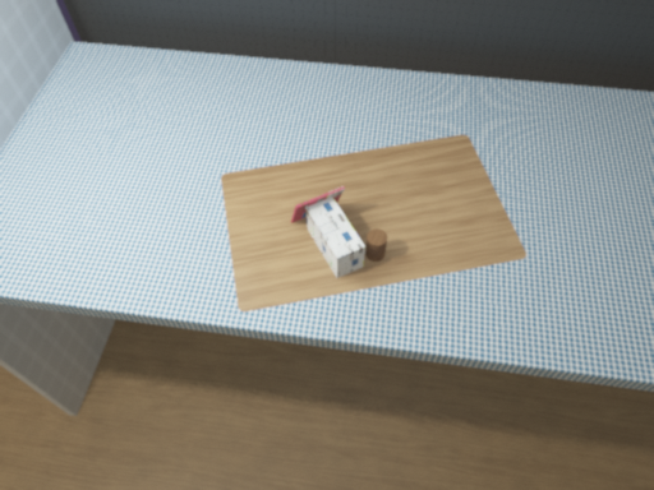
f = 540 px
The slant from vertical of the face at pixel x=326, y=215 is 90 deg.
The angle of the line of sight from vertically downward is 34 deg.
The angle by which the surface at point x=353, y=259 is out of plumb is 1 deg.
